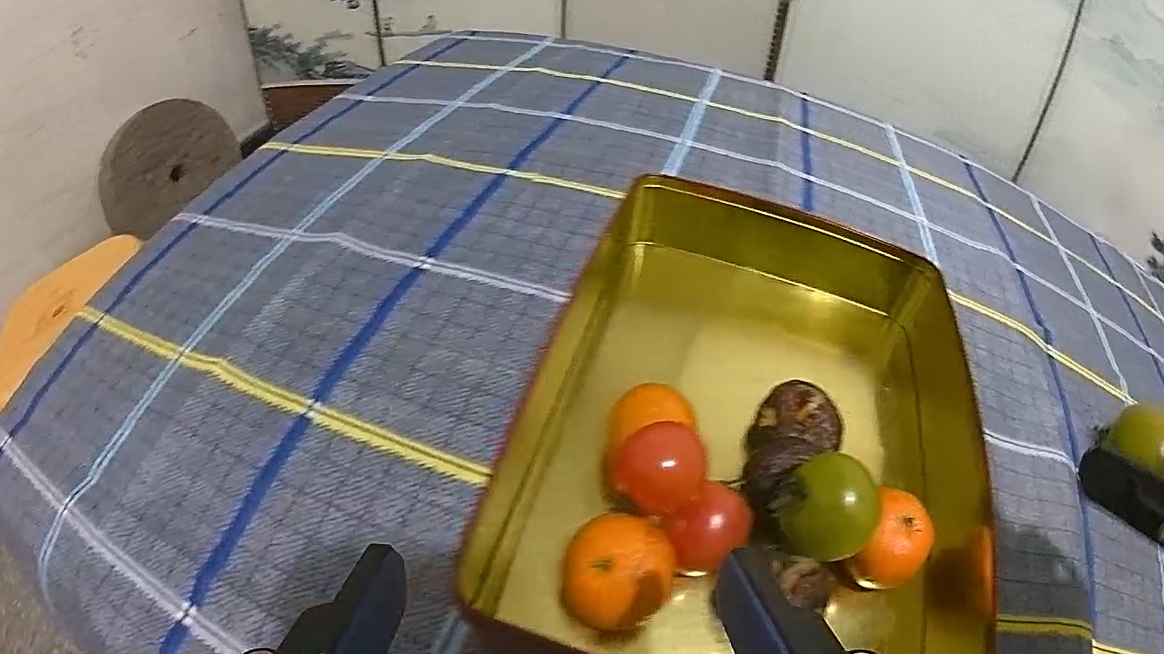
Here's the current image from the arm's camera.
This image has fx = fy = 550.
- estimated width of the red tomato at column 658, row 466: 1.1 inches
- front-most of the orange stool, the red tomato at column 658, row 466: the red tomato
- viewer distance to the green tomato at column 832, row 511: 6.2 inches
